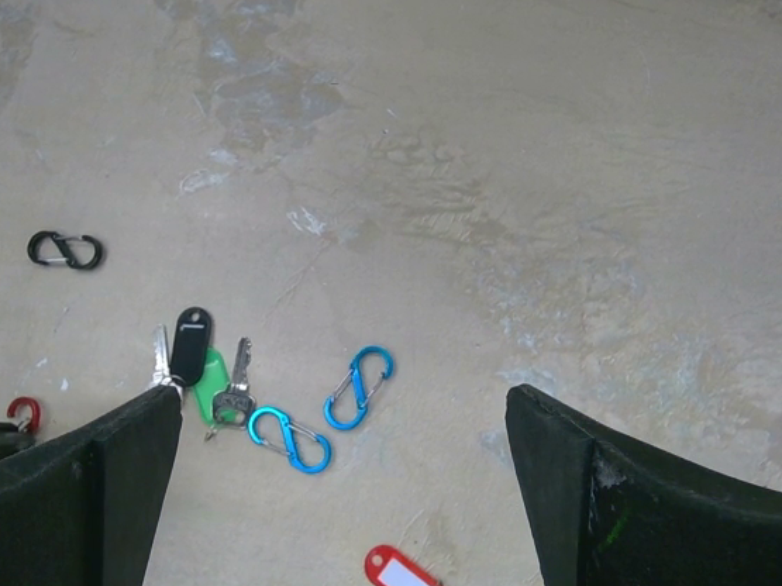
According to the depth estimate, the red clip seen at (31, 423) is 13.4 inches from the camera.
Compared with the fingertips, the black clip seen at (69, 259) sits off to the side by 6.9 inches left.
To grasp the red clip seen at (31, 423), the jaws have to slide left.
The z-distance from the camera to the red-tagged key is 11.8 inches.
